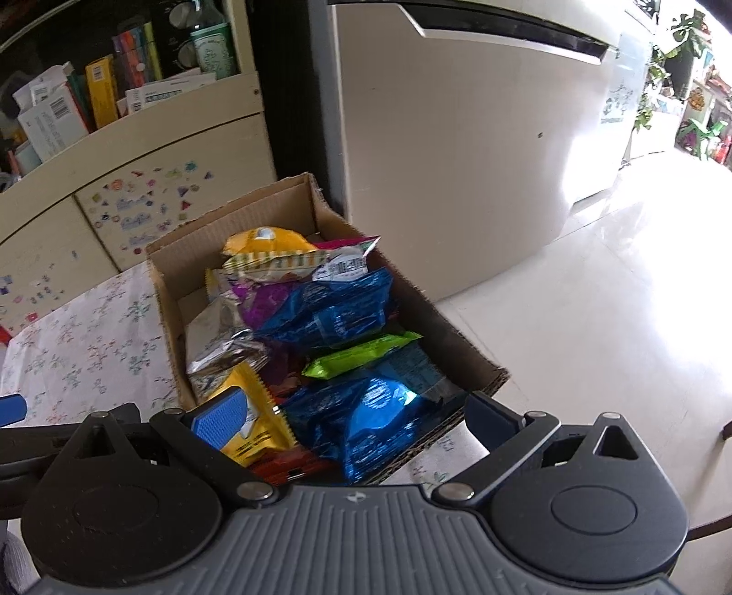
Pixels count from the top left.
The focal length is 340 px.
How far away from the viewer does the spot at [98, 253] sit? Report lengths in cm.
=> 37.2 cm
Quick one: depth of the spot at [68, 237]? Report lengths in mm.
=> 328 mm
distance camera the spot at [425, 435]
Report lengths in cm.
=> 18.0 cm
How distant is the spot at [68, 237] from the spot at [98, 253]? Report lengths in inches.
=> 2.1 in
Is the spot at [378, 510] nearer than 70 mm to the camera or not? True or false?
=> True
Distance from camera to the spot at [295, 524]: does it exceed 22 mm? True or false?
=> True
